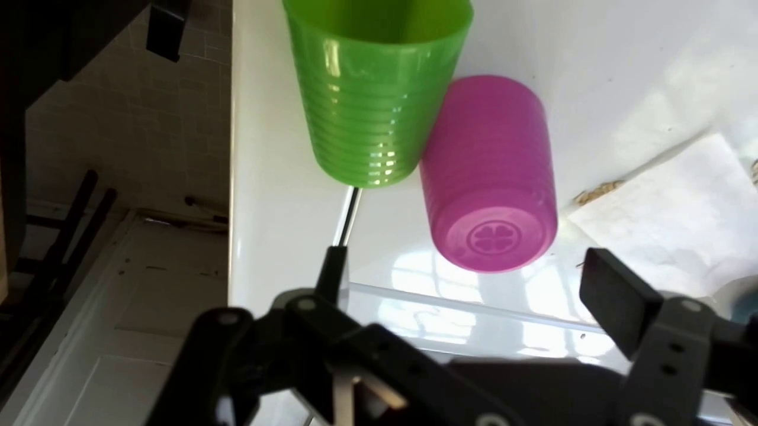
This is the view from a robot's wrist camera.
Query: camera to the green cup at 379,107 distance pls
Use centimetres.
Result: 17.1cm.
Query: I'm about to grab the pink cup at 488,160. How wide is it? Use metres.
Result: 0.063m.
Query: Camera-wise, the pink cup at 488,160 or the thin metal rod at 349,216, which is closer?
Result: The pink cup.
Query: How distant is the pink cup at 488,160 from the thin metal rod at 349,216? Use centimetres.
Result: 14.5cm.
